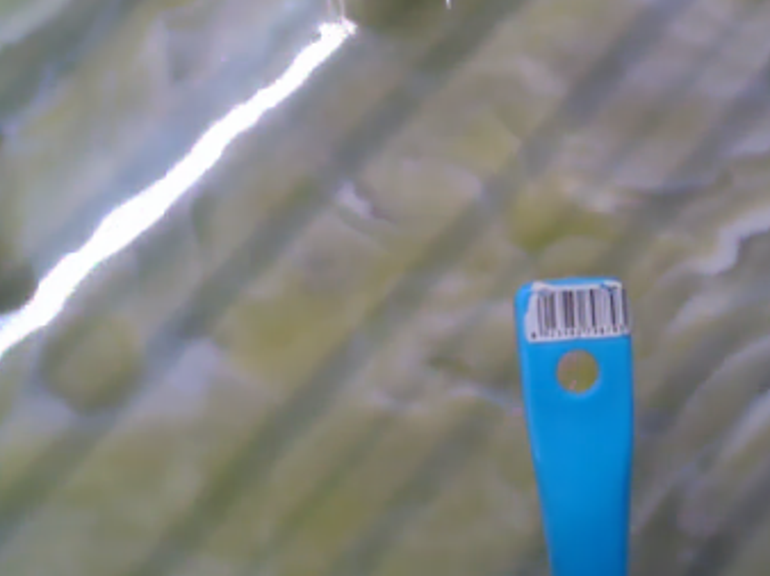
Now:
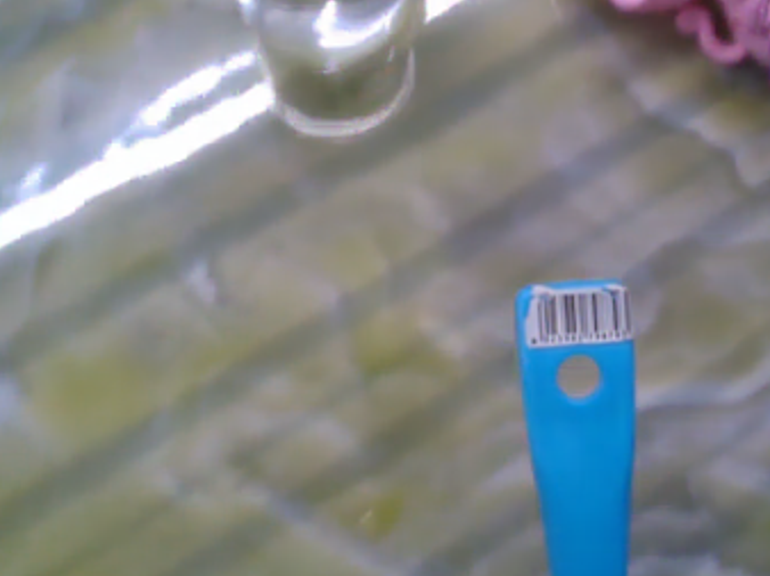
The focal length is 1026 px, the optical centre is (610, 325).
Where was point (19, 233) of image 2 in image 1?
[171, 199]
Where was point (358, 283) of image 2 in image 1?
[498, 165]
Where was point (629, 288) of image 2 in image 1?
[755, 103]
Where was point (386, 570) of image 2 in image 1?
hidden
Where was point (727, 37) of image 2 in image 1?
out of view
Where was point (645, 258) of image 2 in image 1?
[762, 70]
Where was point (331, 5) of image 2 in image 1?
out of view
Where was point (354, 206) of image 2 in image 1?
[471, 91]
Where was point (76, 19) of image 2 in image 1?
out of view
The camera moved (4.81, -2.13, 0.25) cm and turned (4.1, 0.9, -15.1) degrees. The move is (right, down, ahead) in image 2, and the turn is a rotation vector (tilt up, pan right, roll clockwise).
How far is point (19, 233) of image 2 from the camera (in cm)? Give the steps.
Same point in image 1: (171, 199)
Lens distortion: small
With the camera's turn undone = (171, 199) rotated by (-4.1, -0.9, 15.1) degrees = (195, 160)
Disparity in x = 195 − 19 = 176 px
Pixels from centre = 195 − 610 = -415 px
Depth = (focal length × move right − pixels from centre × move ahead) ÷ disparity = (1026 × 4.81 − (-415) × 0.25) ÷ 176 = (4935.06 − (-103.75)) ÷ 176 = 5038.81 ÷ 176 = 28.6 cm
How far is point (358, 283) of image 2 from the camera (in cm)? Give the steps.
Same point in image 1: (498, 165)
Lens distortion: small
With the camera's turn undone = (498, 165) rotated by (-4.1, -0.9, 15.1) degrees = (519, 213)
Disparity in x = 519 − 358 = 161 px
Pixels from centre = 519 − 610 = -91 px
Depth = (focal length × move right − pixels from centre × move ahead) ÷ disparity = (1026 × 4.81 − (-91) × 0.25) ÷ 161 = (4935.06 − (-22.75)) ÷ 161 = 4957.81 ÷ 161 = 30.8 cm
